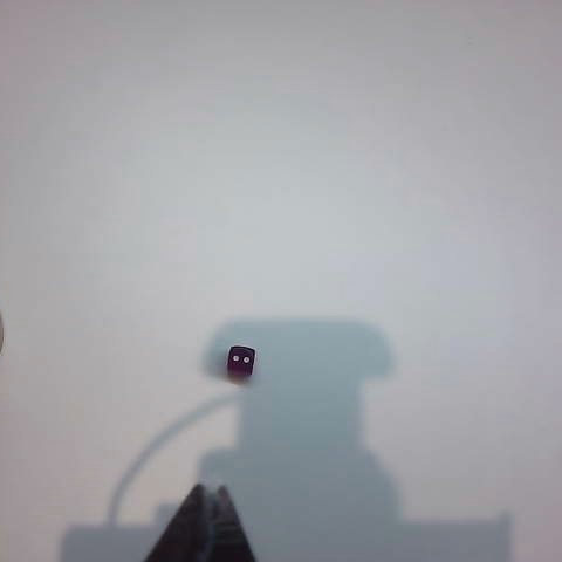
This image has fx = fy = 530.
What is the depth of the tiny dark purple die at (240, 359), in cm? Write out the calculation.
Physical size ≈ 1.4 cm
Opposite edges: (238, 375), (243, 346)
Size in pixels = √((243 - 238)² + (375 - 346)²) = 29 px
Distance from the camera = focal length × physical size / size in pixels = 530 × 1.4 / 29 = 25.6 cm
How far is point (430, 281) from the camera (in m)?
0.27
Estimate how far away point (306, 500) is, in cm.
24.1
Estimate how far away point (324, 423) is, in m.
0.25
